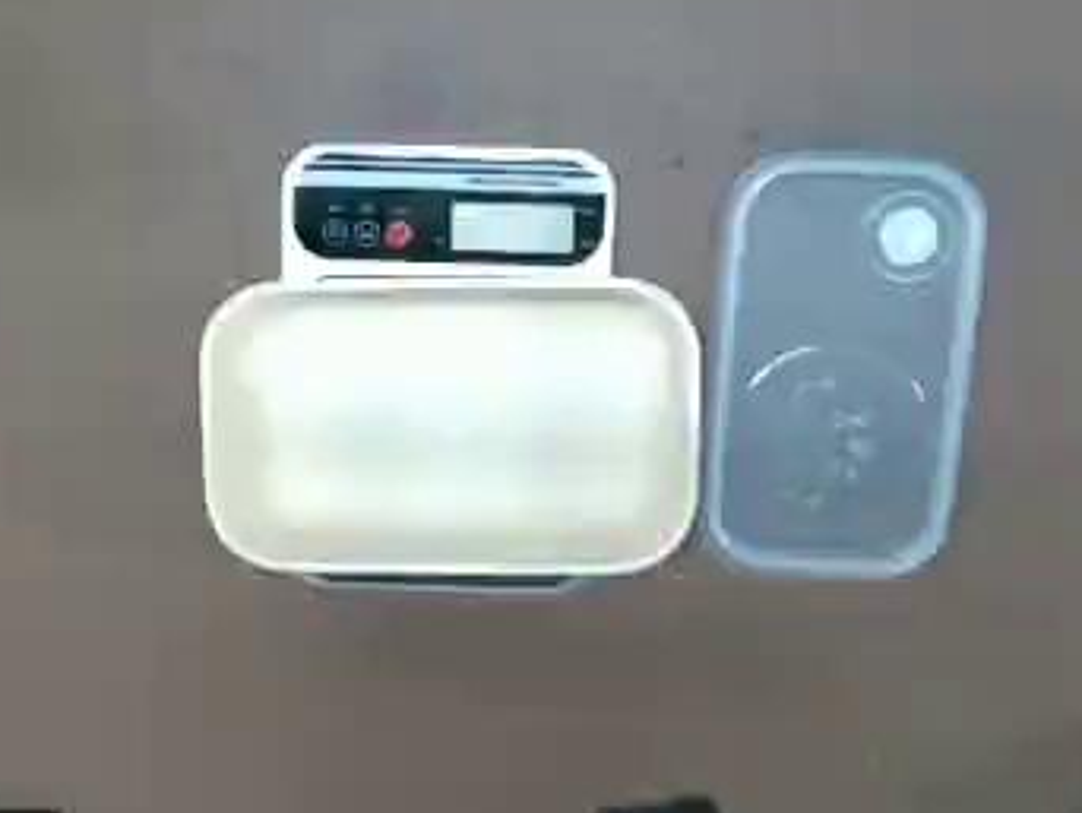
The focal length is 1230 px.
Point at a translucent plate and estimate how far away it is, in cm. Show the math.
Location: (849, 362)
Endpoints: (819, 574), (863, 152)
Size in the image = √((863 − 819)² + (574 − 152)²) = 424 px
Real size ≈ 19.5 cm
Depth = focal length × real size ÷ size in the image = 1230 × 19.5 ÷ 424 = 56.6 cm
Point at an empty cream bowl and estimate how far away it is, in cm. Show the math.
Location: (450, 428)
Endpoints: (204, 428), (697, 428)
Size in the image = 697 − 204 = 493 px
Real size ≈ 19.9 cm
Depth = focal length × real size ÷ size in the image = 1230 × 19.9 ÷ 493 = 49.6 cm
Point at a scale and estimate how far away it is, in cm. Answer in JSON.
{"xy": [450, 213], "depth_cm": 54.9}
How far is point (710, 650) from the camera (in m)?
0.593
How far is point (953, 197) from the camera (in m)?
0.543
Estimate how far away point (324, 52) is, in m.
0.557
